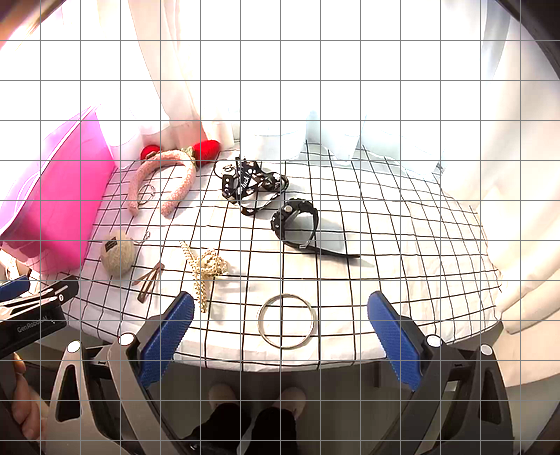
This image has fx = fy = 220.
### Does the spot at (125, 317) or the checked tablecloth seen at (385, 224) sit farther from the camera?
The checked tablecloth seen at (385, 224), it's more distant.

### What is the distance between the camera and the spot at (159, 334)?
Approximately 7.2 cm.

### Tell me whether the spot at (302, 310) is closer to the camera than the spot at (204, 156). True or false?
true

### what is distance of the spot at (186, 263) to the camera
It's 29.2 cm away.

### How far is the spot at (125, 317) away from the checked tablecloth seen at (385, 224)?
I get 44.1 cm.

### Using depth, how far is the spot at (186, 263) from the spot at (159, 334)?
Around 23.8 cm.

